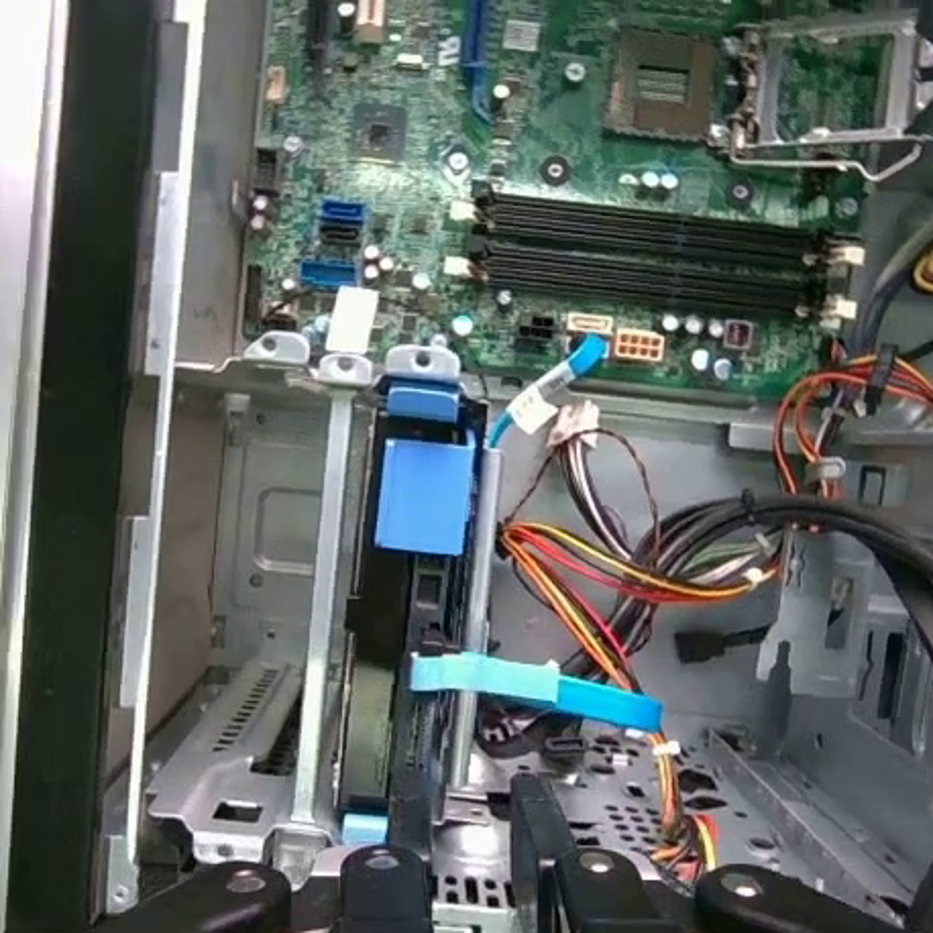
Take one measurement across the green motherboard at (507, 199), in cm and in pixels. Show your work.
True size ≈ 24.4 cm
Endpoints: (251, 199), (862, 199)
Size in pixels = 862 − 251 = 611 px
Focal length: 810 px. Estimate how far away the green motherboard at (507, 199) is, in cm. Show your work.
Distance from the camera = focal length × true size / size in pixels = 810 × 24.4 / 611 = 32.3 cm
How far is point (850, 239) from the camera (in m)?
0.313
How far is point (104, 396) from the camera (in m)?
0.173
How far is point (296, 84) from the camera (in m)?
0.320
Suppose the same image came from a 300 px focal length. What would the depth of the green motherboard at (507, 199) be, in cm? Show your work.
Distance from the camera = focal length × true size / size in pixels = 300 × 24.4 / 611 = 12.0 cm
